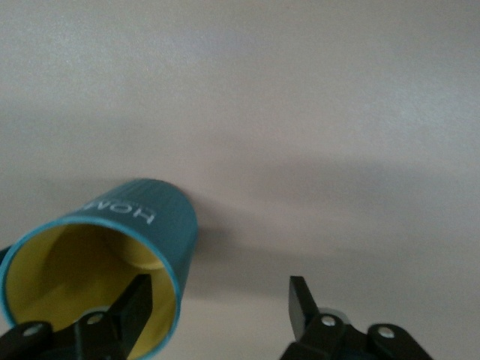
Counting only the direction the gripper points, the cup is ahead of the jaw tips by 14 millimetres.
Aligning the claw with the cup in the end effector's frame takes 93 millimetres left and 6 millimetres up.
